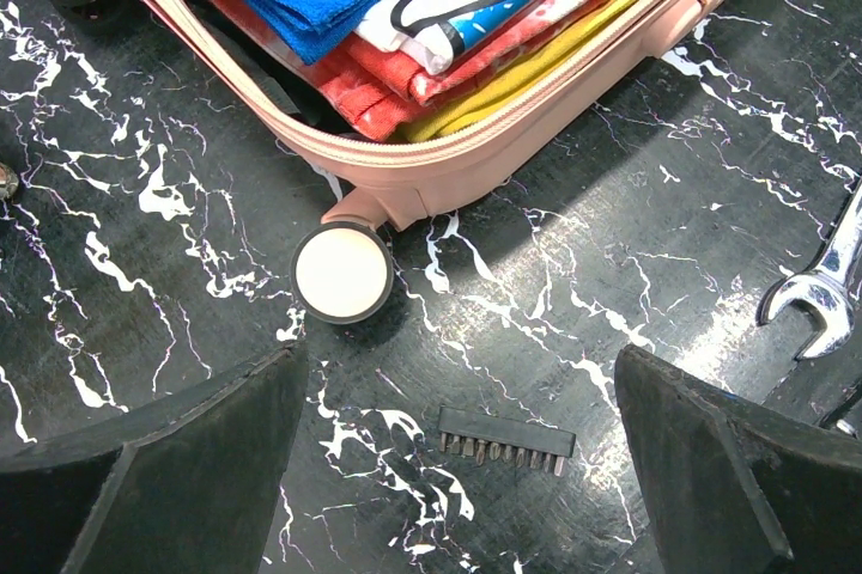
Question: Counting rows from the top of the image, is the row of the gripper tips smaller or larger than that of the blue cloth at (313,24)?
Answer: larger

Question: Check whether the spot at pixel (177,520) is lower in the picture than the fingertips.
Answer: yes

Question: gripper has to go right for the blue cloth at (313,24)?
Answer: no

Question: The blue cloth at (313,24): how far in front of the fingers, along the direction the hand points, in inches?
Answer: roughly 6.2 in

